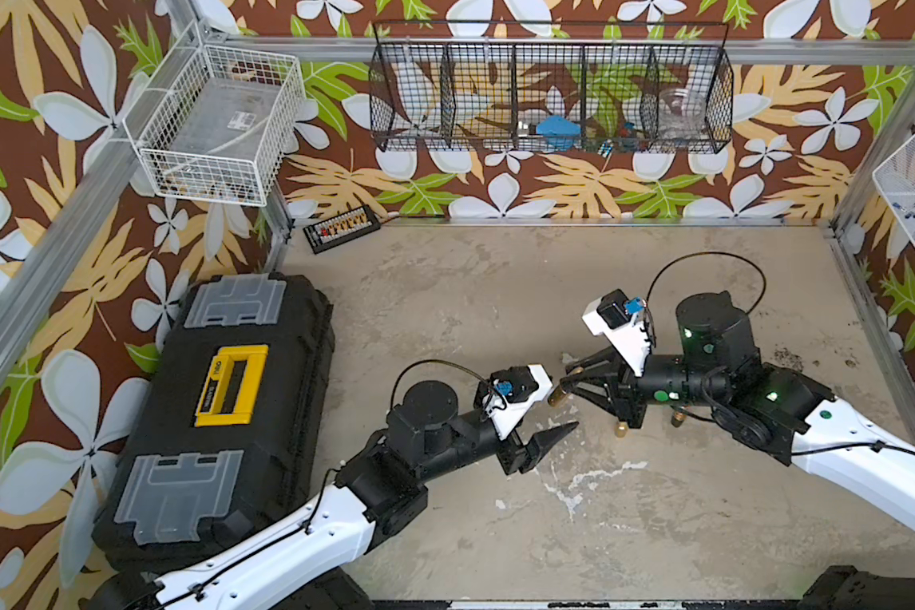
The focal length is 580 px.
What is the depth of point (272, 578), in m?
0.483
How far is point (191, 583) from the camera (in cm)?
45.3
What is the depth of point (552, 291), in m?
1.131
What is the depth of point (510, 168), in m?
1.163
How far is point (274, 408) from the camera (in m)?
0.784
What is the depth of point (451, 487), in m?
0.888
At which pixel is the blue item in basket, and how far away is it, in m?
(564, 132), 0.954 m
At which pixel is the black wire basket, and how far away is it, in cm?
(539, 88), 98.5 cm
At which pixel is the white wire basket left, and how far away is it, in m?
(218, 125), 0.870 m
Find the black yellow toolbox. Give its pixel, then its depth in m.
(220, 444), 0.740 m
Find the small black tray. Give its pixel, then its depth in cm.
(354, 225), 120.7 cm
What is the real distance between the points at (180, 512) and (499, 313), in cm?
57.3
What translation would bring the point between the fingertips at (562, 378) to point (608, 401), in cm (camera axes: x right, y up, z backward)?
5.1, -2.0, 4.3
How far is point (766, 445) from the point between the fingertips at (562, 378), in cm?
24.6
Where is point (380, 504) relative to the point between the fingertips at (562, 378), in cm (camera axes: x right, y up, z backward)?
-18.8, -10.3, 13.4
